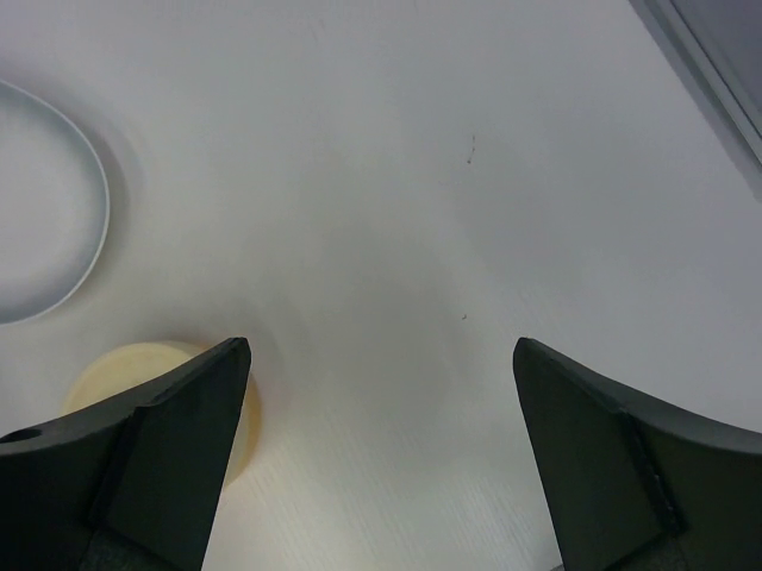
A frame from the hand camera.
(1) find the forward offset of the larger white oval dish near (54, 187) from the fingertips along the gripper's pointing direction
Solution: About 22.3 cm.
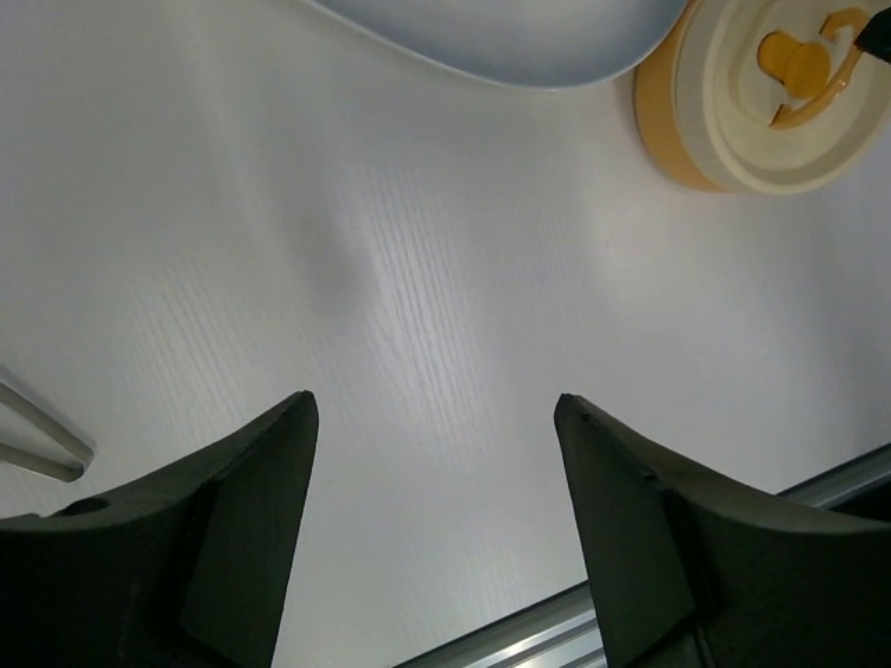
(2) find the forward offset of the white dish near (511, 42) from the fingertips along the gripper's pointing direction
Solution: About 21.3 cm.
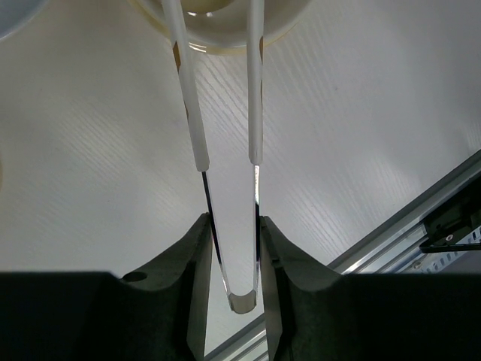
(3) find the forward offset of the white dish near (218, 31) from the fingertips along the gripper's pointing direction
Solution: About 6.6 cm.
